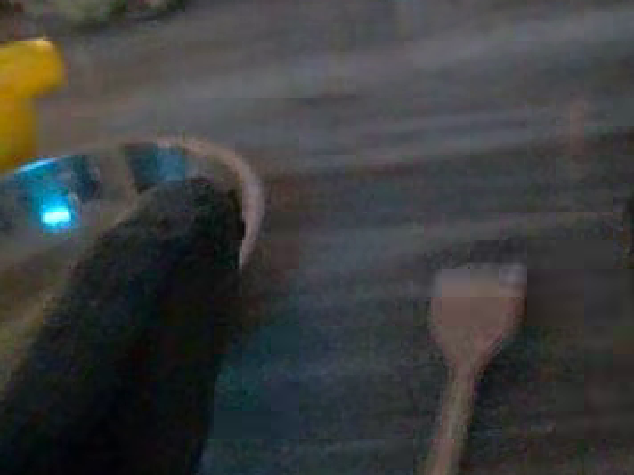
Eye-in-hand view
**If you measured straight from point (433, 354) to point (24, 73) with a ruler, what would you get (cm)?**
22.9

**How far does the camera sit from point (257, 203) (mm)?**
237

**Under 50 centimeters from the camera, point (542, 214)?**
Yes.

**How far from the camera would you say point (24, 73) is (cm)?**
32.5

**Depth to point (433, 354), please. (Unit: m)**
0.193

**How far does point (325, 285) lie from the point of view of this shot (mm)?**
229

